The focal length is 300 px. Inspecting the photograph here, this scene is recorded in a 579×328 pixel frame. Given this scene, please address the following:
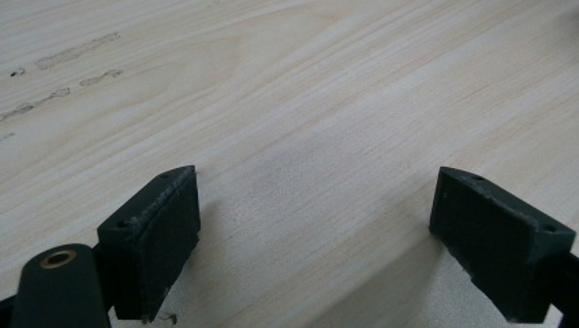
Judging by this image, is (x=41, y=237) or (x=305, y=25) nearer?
(x=41, y=237)

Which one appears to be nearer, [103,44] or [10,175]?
[10,175]

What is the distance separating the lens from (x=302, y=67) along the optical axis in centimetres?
14.3

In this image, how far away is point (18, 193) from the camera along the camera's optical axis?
0.116 meters

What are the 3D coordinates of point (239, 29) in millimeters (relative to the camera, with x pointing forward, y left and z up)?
(156, 26, 71)

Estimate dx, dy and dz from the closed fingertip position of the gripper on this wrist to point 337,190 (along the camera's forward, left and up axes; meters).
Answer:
(0.000, -0.009, -0.003)

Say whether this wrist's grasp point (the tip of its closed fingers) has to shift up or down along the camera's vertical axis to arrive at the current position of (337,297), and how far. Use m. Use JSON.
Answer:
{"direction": "down", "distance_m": 0.036}

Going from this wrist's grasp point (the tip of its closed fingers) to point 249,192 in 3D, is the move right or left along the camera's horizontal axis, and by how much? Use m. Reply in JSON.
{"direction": "left", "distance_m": 0.025}

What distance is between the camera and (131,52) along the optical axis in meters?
0.150

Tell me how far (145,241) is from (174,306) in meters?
0.046

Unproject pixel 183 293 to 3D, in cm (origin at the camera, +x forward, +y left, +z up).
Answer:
(9.8, 3.5, -4.3)

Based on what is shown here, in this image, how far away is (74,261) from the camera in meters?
0.056

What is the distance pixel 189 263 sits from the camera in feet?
0.336

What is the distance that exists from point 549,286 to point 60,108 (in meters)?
0.182

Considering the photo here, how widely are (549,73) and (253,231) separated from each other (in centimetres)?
15.5

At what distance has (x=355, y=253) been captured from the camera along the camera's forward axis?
10.3cm

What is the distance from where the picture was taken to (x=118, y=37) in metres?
0.155

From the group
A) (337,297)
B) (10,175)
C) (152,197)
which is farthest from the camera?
(10,175)

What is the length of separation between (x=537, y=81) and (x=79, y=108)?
0.693 feet

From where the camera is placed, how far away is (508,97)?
0.435 feet

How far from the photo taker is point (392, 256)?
0.337ft

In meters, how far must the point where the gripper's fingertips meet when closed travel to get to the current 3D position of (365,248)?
0.029

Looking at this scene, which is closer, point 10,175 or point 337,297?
point 337,297

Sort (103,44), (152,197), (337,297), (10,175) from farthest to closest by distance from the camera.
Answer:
(103,44) → (10,175) → (337,297) → (152,197)

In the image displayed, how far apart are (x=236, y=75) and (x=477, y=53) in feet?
0.389

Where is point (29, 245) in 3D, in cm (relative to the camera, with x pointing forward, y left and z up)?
(9.5, 8.5, -2.6)

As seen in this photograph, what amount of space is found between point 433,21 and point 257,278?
0.508 ft
